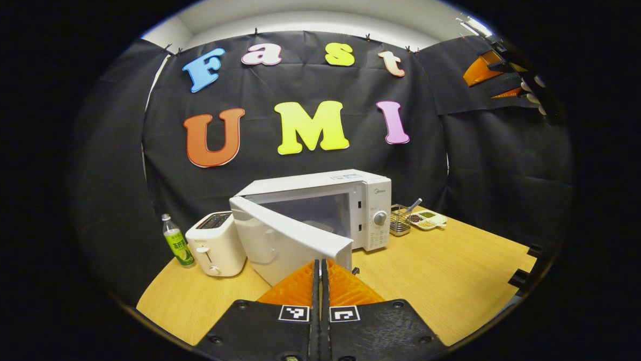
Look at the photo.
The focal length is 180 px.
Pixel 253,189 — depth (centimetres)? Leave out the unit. 41.4
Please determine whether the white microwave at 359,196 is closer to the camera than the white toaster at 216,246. No.
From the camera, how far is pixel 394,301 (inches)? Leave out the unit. 2.4
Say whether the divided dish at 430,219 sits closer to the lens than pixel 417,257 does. No.
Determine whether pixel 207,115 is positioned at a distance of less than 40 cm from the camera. No.
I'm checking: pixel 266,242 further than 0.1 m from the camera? Yes.
